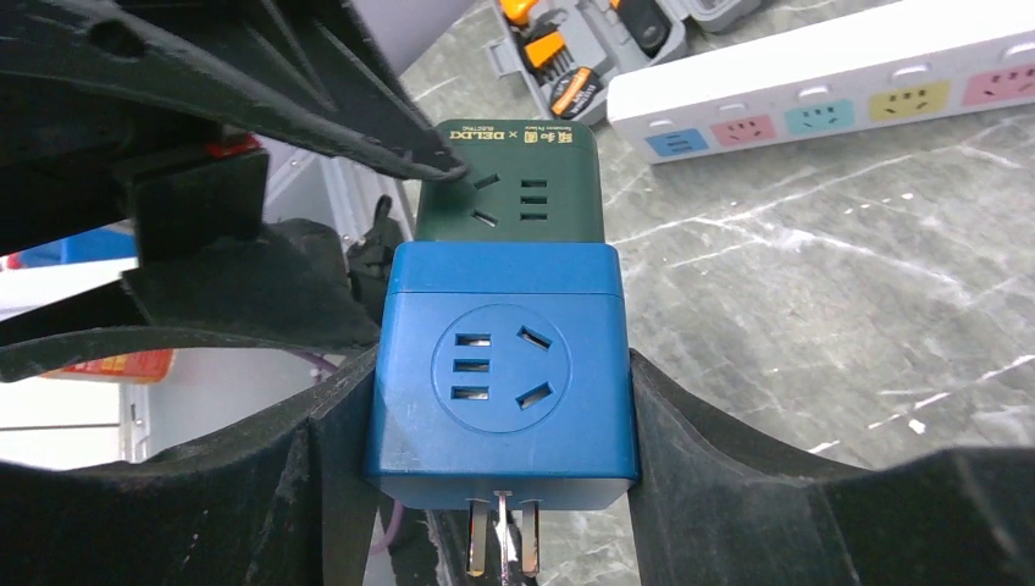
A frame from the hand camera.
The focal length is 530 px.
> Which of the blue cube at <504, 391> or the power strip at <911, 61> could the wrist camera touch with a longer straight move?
The power strip.
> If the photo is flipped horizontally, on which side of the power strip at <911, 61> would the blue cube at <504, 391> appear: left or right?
Right.
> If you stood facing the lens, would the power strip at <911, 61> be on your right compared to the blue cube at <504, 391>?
No.
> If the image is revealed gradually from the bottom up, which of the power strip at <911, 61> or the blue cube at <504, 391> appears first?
The blue cube.
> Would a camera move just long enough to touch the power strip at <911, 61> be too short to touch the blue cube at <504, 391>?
No.
